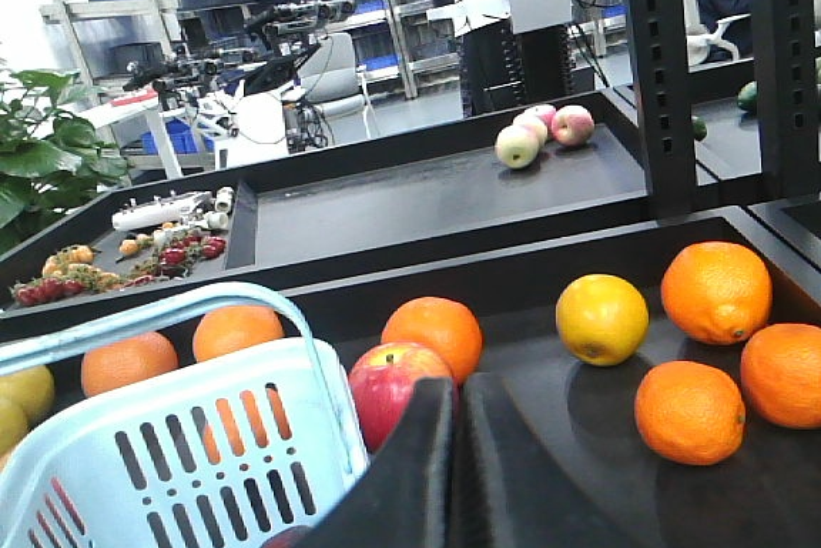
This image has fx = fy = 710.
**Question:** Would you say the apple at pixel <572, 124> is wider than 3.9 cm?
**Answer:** yes

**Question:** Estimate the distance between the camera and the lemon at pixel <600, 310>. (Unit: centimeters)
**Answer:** ~62.1 cm

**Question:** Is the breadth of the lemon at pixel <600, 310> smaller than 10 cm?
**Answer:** yes

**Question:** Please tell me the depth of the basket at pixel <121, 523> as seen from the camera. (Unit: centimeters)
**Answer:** ~47.0 cm

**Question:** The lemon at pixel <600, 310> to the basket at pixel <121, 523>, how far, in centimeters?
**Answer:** ~39.8 cm

